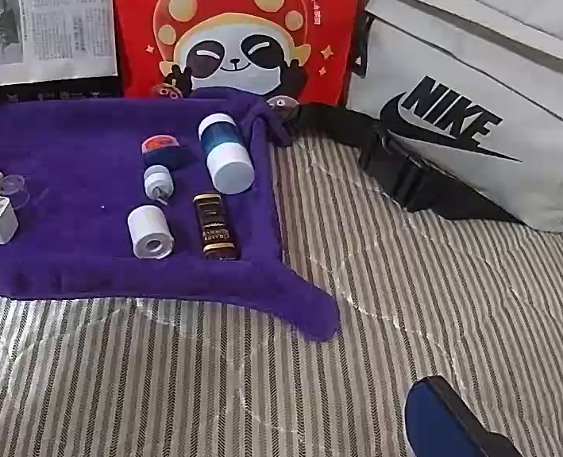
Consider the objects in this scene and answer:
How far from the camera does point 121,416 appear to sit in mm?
270

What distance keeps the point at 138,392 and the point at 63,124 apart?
0.289 meters

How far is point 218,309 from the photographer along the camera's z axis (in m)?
0.332

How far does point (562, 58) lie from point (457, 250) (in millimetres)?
185

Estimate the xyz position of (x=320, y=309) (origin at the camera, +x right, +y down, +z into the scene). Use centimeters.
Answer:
(2.6, 5.3, 31.8)

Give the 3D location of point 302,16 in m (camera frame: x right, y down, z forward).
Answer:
(0.025, -0.196, 0.424)

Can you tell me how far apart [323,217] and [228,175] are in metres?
0.087

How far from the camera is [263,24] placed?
42.6cm

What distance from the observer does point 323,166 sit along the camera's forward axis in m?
0.461

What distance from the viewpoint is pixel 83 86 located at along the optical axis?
47.7 centimetres

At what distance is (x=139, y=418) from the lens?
0.889 ft

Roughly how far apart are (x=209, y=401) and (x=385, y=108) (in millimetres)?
322

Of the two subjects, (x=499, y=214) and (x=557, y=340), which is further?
(x=499, y=214)

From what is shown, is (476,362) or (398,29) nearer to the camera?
(476,362)

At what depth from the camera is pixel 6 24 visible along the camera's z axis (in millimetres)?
390

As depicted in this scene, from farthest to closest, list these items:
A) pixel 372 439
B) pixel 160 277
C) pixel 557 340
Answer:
1. pixel 557 340
2. pixel 160 277
3. pixel 372 439

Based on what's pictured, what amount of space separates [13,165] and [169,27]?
0.653ft

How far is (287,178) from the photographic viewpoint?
0.441 metres

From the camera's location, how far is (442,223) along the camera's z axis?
42.3cm

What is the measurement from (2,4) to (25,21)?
1.19 inches

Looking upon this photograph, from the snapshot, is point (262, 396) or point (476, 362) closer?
point (262, 396)

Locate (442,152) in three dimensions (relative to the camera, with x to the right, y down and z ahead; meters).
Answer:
(0.154, -0.070, 0.441)

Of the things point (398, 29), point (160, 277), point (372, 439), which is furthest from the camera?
point (398, 29)
